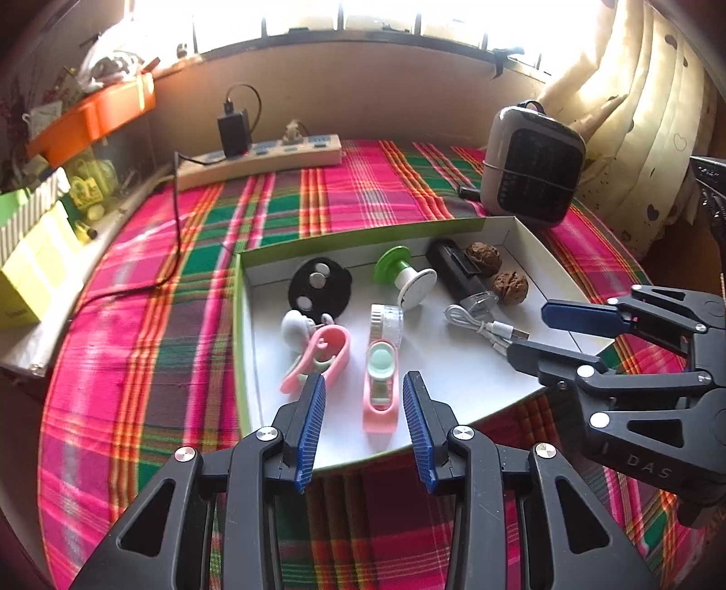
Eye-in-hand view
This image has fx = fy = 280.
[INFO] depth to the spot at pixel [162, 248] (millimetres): 237
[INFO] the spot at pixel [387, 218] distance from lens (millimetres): 266
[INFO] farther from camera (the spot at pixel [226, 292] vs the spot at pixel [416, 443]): spot at pixel [226, 292]
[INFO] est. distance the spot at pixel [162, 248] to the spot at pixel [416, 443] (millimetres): 297
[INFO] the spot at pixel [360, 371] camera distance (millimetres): 164
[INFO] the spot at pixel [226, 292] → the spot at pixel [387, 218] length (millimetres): 165
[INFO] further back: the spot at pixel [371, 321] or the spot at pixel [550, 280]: spot at pixel [550, 280]
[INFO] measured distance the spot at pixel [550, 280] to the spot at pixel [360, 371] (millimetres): 175
